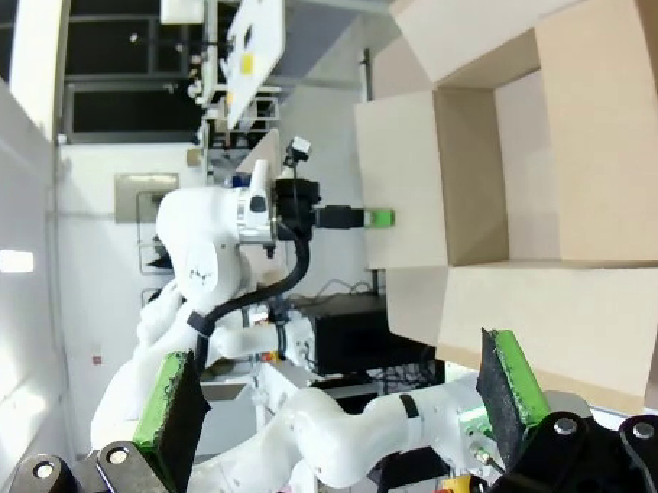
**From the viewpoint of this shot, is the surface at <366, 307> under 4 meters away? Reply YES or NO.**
YES

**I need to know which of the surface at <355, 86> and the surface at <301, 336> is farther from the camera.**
surface at <355, 86>

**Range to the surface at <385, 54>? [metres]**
1.04

